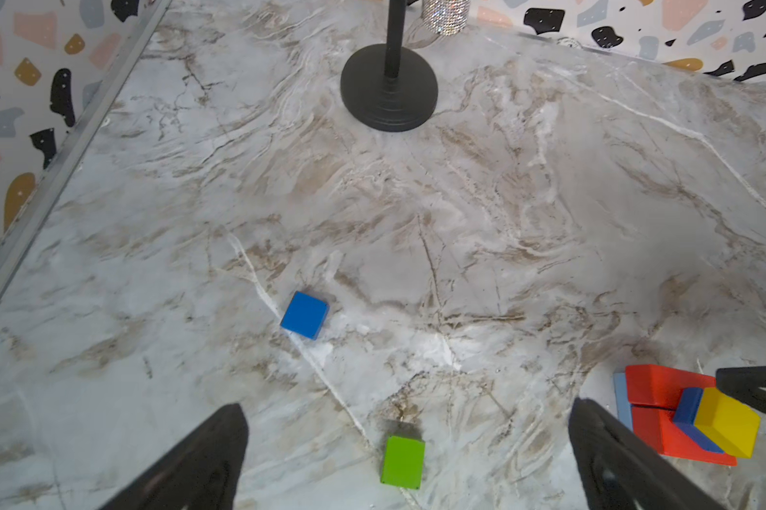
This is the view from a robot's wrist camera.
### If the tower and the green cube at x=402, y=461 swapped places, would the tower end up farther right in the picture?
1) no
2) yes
1)

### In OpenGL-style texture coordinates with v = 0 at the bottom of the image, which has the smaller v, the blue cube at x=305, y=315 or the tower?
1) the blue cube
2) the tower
2)

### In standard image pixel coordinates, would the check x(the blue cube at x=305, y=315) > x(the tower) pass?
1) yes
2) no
2)

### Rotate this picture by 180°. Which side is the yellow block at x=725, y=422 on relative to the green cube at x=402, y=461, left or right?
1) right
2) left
2)

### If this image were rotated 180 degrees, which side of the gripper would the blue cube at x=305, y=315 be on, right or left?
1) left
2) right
2)

